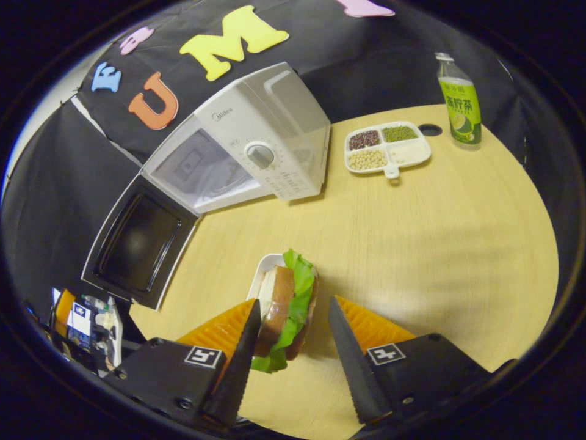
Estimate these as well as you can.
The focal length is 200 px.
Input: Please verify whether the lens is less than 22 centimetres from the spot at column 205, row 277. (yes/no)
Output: No
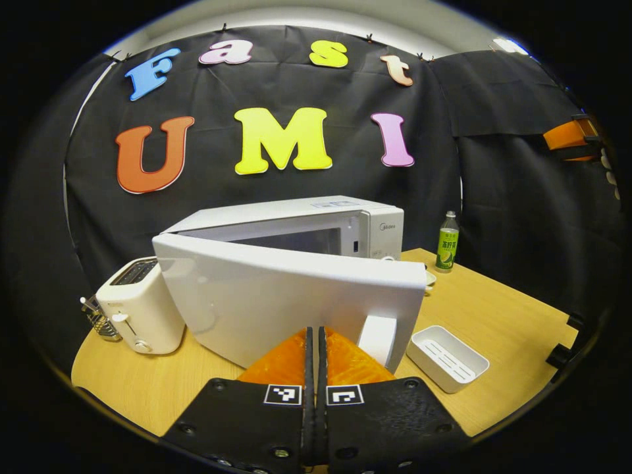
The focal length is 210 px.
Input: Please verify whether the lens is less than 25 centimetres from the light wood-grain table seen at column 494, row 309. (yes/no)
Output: No
